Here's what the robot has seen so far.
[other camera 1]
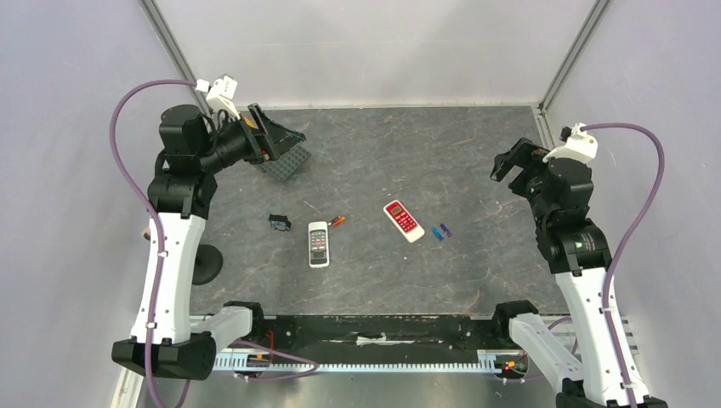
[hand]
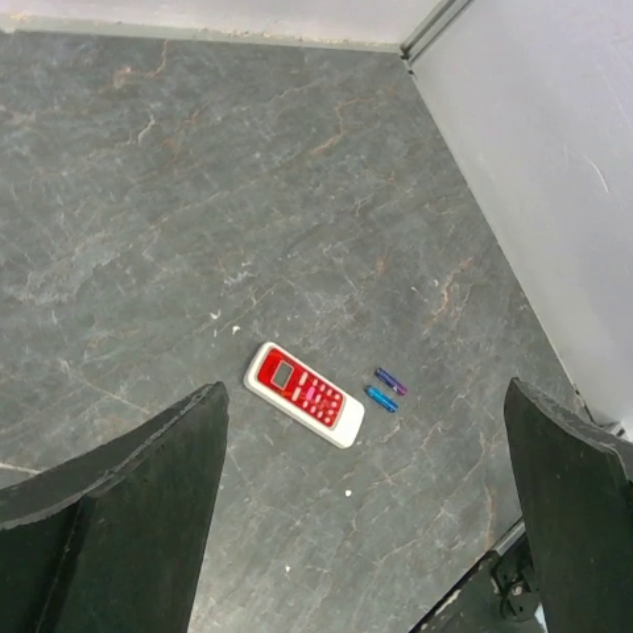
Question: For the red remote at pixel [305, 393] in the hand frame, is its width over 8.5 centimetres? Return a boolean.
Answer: False

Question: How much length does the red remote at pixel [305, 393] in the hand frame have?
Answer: 13.4 centimetres.

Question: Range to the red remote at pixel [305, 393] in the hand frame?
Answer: 57.7 centimetres.

